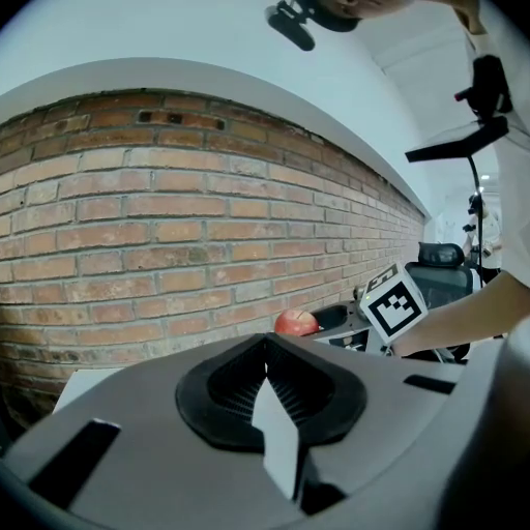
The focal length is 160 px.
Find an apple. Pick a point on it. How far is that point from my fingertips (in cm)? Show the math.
Where the fingertips would meet: at (276, 335), depth ≈ 11.0 cm
Apple: at (296, 323), depth ≈ 24.0 cm
Forward = object depth - fingertip depth = 24.0 - 11.0 = 13.0 cm
Right of the fingertips ≈ 4.1 cm
Down from the fingertips ≈ 4.3 cm
Distance = √(forward² + right² + down²) = √(13.0² + 4.1² + 4.3²) = 14.3 cm
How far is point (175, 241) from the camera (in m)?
0.325
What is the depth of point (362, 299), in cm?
17.4
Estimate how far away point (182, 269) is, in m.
0.341
